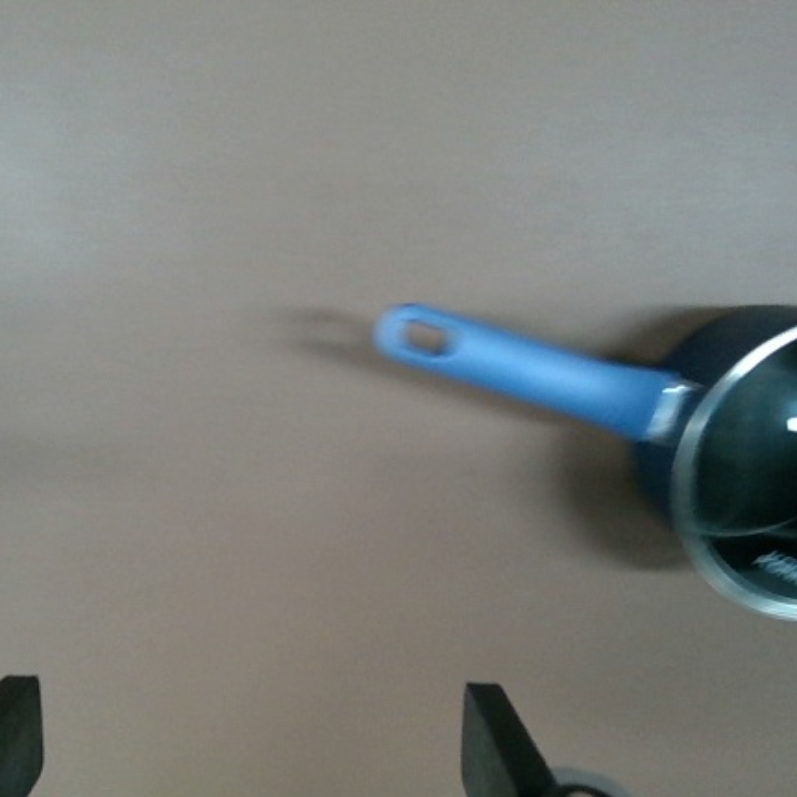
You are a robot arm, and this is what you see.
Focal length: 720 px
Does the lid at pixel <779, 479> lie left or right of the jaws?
right

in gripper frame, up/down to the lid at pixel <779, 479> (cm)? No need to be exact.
up: 3 centimetres

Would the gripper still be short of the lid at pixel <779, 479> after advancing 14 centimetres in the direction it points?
yes

